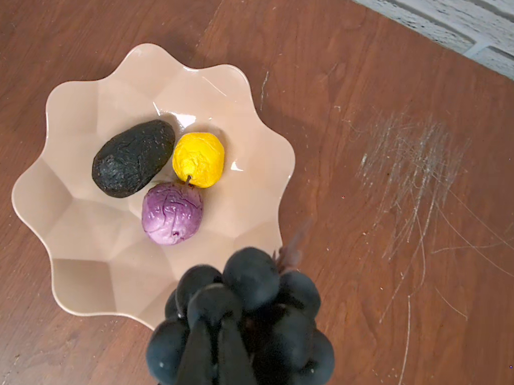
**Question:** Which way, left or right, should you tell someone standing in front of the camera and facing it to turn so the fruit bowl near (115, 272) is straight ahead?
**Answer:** right

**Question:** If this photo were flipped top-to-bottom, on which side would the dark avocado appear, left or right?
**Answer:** left

